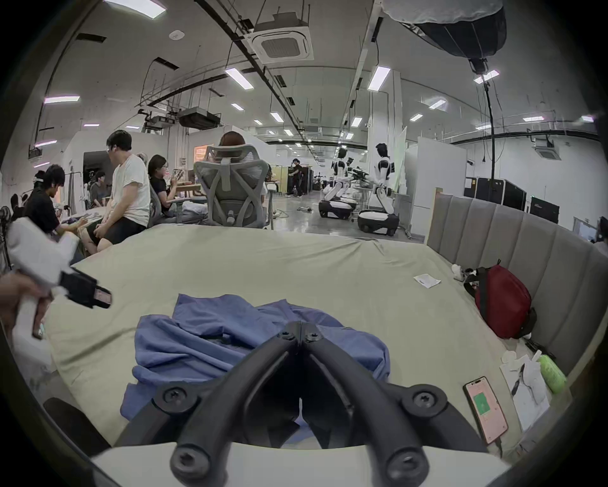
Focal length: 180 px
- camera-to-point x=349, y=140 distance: 6.51 meters
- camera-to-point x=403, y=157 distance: 2.97 meters
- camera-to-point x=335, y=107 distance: 5.92 meters
